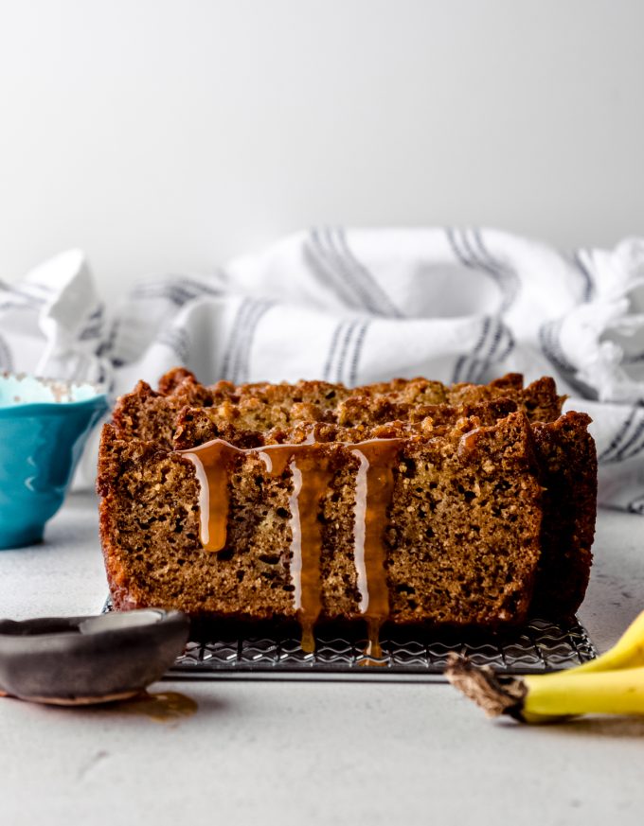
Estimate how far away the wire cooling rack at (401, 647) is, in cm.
50.6
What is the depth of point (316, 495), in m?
0.509
